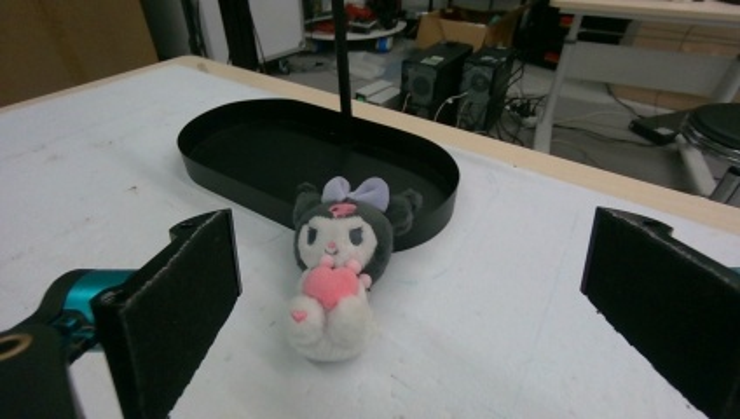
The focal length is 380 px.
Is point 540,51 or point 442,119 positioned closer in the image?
point 442,119

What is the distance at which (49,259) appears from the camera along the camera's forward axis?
0.291 m

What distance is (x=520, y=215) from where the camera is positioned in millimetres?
336

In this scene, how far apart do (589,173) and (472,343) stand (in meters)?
0.263

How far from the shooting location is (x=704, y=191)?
144.5 cm

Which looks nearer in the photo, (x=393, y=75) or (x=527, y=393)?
(x=527, y=393)

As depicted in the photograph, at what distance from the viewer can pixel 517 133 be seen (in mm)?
1877

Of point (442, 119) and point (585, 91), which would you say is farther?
point (585, 91)

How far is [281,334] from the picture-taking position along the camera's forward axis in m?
0.242

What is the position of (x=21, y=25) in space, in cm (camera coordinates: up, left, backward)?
(71.4, 135.4, -147.3)

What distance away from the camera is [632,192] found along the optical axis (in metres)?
0.370

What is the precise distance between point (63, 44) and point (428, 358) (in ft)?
6.712

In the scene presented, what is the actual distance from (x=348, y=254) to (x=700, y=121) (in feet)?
3.788

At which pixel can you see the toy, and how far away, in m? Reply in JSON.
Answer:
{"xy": [339, 271], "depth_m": 0.212}

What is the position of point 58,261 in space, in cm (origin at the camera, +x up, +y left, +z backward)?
(-4.0, 24.0, -29.0)

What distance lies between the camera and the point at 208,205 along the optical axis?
34.1 centimetres

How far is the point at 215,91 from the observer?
55.2 cm

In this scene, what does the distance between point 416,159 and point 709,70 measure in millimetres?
1672
